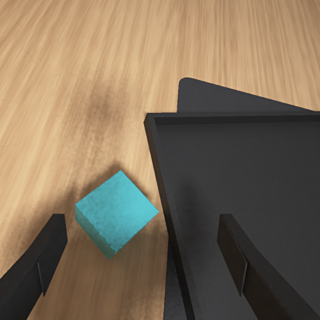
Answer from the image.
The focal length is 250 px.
what's the side-to-side gap from the fingers to the block at (114, 213)
Answer:
I need to move sideways to line up with the block at (114, 213), and the move is 1.9 cm left.
Work out how far the gripper fingertips are from the tray at (268, 196).
Answer:
The gap from the gripper tips to the tray at (268, 196) is around 16.8 cm.
How far forward must the end effector still travel before its fingertips draw even with the block at (114, 213)?
Answer:
Along where the gripper points, the separation between its tips and the block at (114, 213) is 2.5 cm.
